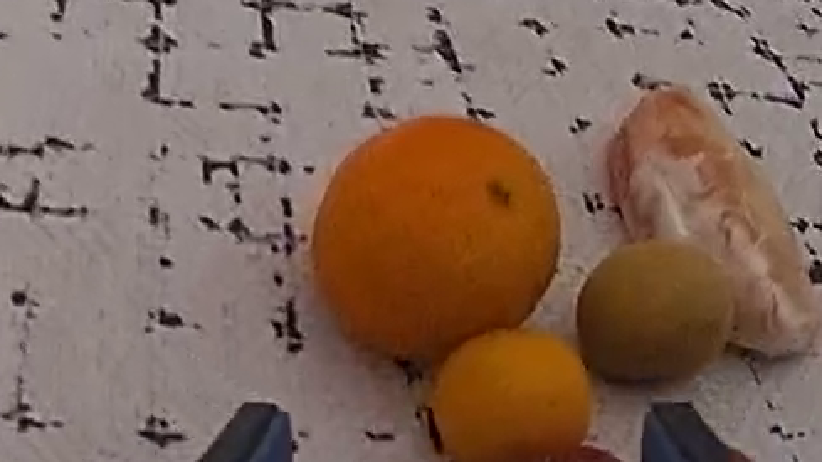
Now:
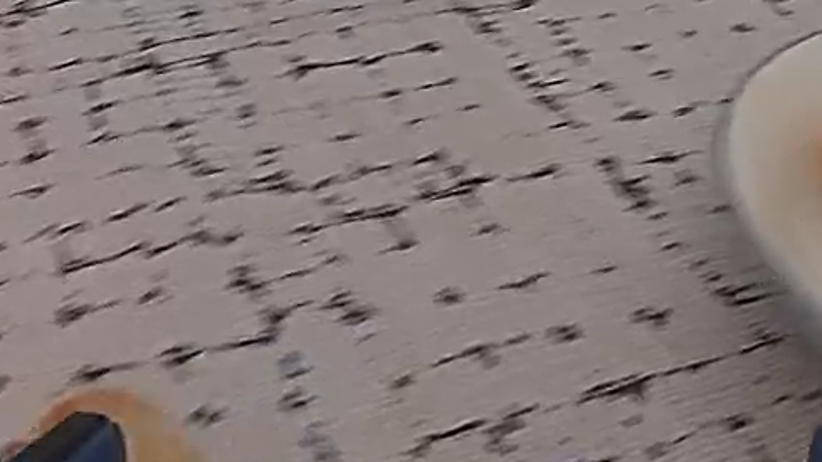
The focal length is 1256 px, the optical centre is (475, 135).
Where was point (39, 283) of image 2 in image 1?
out of view
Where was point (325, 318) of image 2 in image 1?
out of view
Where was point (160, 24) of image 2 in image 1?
out of view
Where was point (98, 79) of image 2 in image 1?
out of view
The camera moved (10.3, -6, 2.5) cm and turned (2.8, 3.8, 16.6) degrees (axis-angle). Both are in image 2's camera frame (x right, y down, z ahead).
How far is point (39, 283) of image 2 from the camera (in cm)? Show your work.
Same point in image 1: out of view, so can't triangulate
Depth by eye ≈ 29.9 cm
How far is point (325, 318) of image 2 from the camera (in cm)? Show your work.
Same point in image 1: out of view, so can't triangulate
Depth by eye ≈ 29.4 cm
